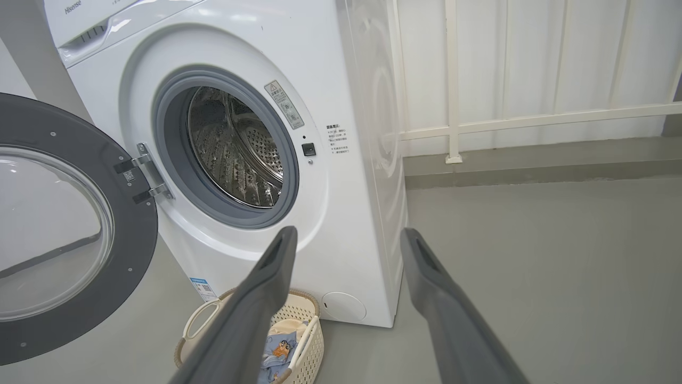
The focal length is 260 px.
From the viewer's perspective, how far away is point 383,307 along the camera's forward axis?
567 mm

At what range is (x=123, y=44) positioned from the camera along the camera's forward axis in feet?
1.456

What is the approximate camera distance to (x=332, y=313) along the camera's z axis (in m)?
0.633

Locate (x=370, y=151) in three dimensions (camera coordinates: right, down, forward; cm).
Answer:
(5.3, -6.8, 44.5)

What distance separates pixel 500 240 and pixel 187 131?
2.964 feet

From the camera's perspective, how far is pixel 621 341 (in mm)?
473

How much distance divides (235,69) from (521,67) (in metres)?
1.094

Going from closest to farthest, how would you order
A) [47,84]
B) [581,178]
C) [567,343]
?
[567,343]
[581,178]
[47,84]

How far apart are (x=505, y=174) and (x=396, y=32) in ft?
2.381

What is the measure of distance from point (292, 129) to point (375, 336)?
498mm

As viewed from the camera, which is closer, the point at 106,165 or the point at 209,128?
the point at 106,165

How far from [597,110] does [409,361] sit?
1.169 m

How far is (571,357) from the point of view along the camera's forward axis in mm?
477

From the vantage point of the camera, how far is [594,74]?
3.059 feet

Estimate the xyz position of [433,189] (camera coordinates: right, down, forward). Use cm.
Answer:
(42.1, -1.2, 117.6)

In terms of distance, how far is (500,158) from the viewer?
3.773 feet

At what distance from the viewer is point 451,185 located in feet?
3.777

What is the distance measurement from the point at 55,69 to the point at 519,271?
2208 millimetres

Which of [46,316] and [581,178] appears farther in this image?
[581,178]

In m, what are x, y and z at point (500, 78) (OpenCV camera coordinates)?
(0.651, -0.460, 1.051)

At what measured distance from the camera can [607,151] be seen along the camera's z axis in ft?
3.254

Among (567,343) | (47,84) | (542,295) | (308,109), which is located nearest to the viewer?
(308,109)

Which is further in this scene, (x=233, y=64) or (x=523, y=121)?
(x=523, y=121)
